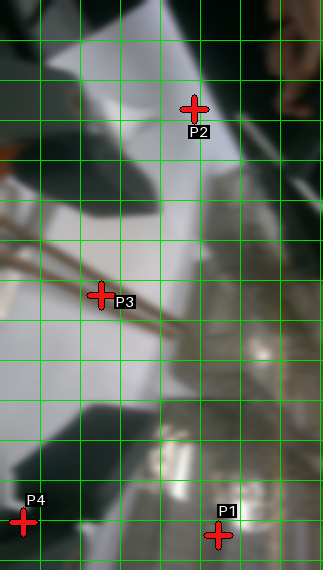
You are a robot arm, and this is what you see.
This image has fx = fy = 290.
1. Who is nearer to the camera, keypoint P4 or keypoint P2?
keypoint P4
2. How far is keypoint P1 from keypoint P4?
15.2 cm
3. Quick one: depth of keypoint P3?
23.6 cm
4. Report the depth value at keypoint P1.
16.6 cm
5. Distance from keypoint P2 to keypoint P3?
37.1 cm
